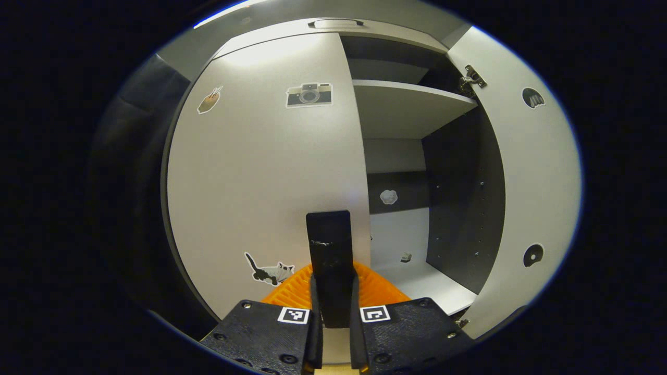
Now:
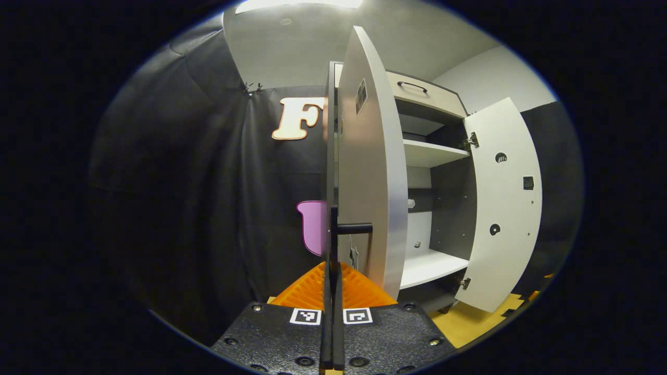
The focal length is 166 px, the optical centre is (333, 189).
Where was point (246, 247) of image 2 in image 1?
hidden
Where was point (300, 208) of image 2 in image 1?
hidden
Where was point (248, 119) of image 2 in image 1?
hidden
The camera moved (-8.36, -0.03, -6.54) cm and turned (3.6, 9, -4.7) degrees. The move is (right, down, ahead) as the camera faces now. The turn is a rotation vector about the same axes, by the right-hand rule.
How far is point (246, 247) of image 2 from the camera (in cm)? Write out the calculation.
In image 1: hidden, so can't triangulate
Estimated depth ≈ 22.9 cm
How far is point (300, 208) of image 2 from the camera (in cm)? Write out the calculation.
In image 1: hidden, so can't triangulate
Estimated depth ≈ 24.2 cm
